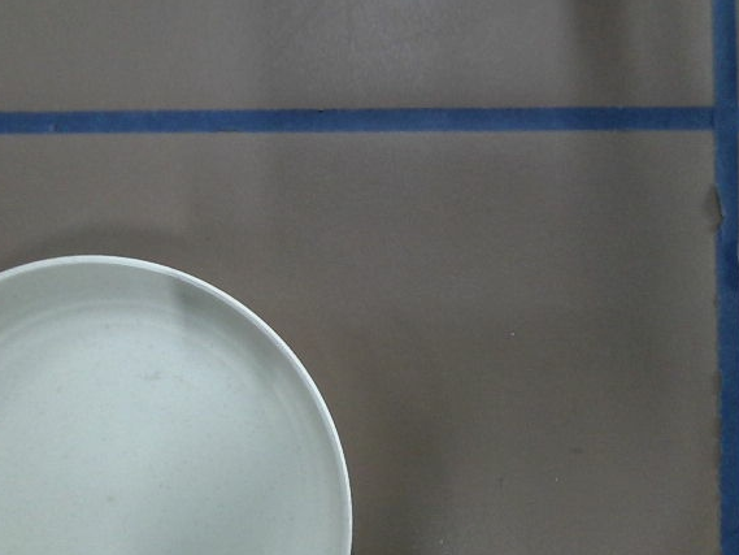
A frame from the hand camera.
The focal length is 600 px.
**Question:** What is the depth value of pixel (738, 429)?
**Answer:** 251 mm

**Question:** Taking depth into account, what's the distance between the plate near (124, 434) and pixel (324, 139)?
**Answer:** 152 mm

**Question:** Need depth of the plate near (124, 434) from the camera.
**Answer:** 255 mm

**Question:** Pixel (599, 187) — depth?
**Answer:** 252 mm

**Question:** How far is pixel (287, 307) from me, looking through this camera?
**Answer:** 256 mm

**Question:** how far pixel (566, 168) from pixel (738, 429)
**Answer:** 129 mm

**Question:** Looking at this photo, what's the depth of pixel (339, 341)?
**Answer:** 255 mm

